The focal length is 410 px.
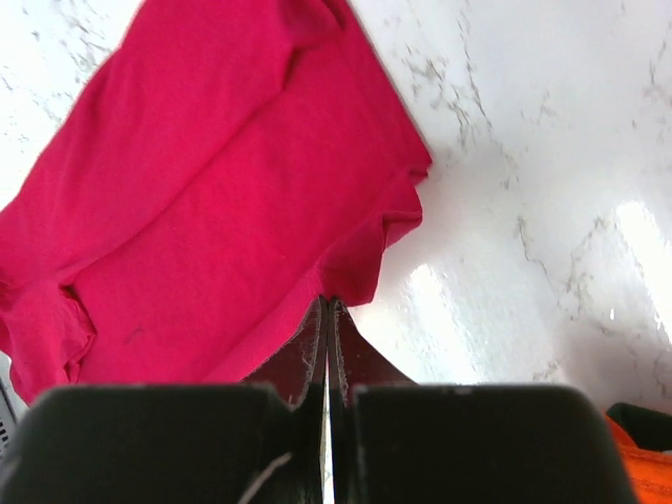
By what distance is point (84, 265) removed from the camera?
380 millimetres

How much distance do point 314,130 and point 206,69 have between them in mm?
93

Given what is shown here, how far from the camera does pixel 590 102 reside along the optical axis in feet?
0.553

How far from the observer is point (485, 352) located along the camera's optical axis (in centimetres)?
21.2

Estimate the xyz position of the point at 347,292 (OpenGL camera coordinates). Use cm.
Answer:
(0.5, -1.5, -15.9)

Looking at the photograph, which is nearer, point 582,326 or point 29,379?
point 582,326

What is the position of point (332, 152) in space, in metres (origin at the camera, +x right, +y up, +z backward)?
(-0.001, 0.057, -0.233)

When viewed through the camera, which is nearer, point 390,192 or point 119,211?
point 390,192

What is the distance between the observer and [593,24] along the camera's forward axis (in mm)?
163

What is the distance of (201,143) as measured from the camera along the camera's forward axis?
0.281 metres

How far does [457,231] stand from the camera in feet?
0.681

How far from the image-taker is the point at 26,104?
399 millimetres

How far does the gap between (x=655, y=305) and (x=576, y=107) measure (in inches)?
3.52

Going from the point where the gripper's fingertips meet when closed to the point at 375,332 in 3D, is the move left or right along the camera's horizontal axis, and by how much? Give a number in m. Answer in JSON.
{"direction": "right", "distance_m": 0.027}

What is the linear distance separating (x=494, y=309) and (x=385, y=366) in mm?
138

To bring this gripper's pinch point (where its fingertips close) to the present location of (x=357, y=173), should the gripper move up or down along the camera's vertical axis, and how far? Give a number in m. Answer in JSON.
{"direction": "up", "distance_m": 0.065}

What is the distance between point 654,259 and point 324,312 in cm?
14.2

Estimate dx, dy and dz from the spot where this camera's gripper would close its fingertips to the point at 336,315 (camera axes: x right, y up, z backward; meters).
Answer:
(0.003, 0.002, 0.024)

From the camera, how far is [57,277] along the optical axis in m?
0.415

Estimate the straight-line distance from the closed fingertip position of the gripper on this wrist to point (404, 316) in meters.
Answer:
0.094

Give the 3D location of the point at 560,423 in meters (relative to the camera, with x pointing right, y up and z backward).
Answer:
(0.018, -0.013, -0.032)

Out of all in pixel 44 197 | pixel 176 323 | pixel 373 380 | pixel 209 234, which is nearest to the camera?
pixel 373 380

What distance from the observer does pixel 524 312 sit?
7.82 inches

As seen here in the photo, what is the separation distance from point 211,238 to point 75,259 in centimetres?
19.3

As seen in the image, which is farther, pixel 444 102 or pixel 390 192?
pixel 390 192

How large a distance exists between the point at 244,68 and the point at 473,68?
0.137m

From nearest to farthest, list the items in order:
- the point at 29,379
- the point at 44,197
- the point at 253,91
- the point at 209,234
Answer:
the point at 253,91 → the point at 209,234 → the point at 44,197 → the point at 29,379
